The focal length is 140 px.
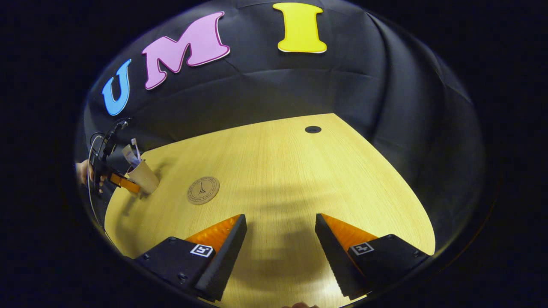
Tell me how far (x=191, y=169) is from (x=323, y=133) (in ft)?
1.359

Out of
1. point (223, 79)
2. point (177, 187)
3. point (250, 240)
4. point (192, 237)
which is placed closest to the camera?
point (192, 237)

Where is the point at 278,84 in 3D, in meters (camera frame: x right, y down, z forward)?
(0.013, -0.285, 0.410)

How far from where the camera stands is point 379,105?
382mm

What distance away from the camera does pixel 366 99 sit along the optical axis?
15.97 inches

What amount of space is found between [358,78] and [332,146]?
35.6 centimetres

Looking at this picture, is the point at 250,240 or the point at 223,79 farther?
the point at 223,79

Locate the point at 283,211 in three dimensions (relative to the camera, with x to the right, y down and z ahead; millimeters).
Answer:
(13, 101, 211)

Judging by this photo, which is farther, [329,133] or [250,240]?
[329,133]

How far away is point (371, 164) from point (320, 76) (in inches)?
14.65

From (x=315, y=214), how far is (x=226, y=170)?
23.5cm

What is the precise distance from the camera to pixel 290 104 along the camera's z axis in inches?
18.63

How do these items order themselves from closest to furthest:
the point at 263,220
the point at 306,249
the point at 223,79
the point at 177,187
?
the point at 306,249, the point at 263,220, the point at 177,187, the point at 223,79

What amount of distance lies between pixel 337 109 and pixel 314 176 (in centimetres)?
38.8

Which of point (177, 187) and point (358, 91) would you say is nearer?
point (177, 187)

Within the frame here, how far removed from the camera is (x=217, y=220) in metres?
0.210

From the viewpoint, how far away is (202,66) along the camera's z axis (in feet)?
1.015

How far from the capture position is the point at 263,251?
0.509ft

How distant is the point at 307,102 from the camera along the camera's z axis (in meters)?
0.471

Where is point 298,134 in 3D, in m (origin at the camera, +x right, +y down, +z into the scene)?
(0.070, -0.080, 0.409)

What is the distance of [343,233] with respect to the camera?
9.1 centimetres

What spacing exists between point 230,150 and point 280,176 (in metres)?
0.196

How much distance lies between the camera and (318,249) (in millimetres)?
145
